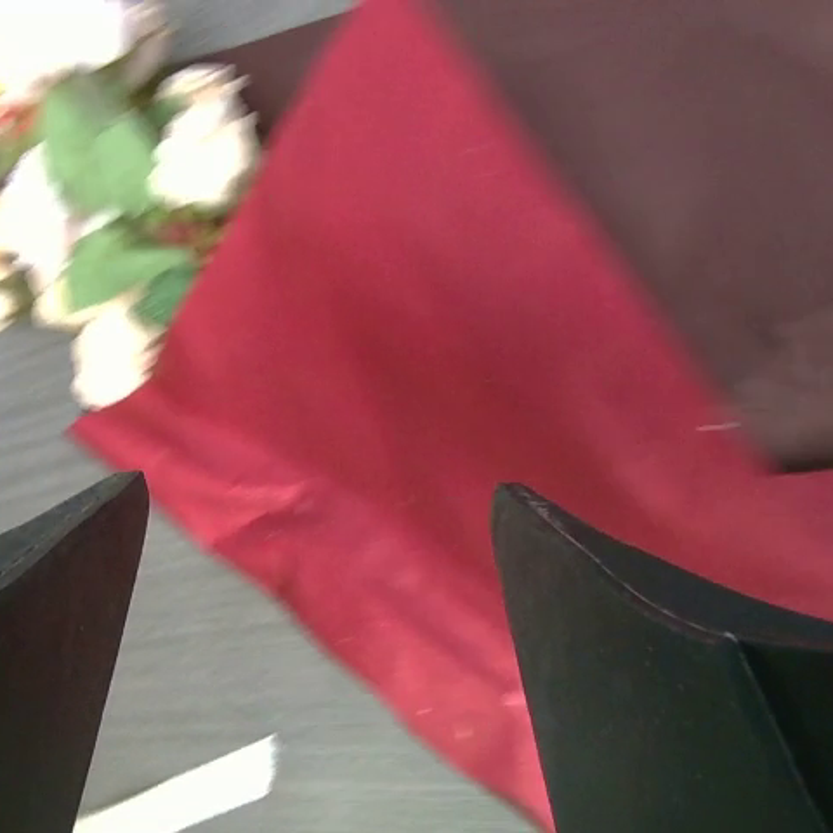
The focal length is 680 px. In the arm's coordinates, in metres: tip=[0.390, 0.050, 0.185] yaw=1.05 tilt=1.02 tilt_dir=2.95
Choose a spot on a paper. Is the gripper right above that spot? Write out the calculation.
Paper: at (238, 780)
Going straight down, the gripper lands at: (458, 483)
Error right in the image ≈ -0.136 m
Error up in the image ≈ -0.161 m
Image right, in the arm's axes = (cos(yaw), sin(yaw)) = (cos(1.05), sin(1.05)) = (0.498, 0.867)
Image up, in the arm's axes = (-sin(yaw), cos(yaw)) = (-0.867, 0.498)
Move = error right * image right + error up * image up = -0.136 * (0.498, 0.867) + (-0.161) * (-0.867, 0.498) = (0.072, -0.198) m
New position = tip + move = (0.390, 0.050) + (0.072, -0.198) = (0.462, -0.148) m
Distance to move = sqrt(0.072^2 + (-0.198)^2) = 0.211 m
Lined up (within 0.02 m)? 0.211 >= 0.02, so no
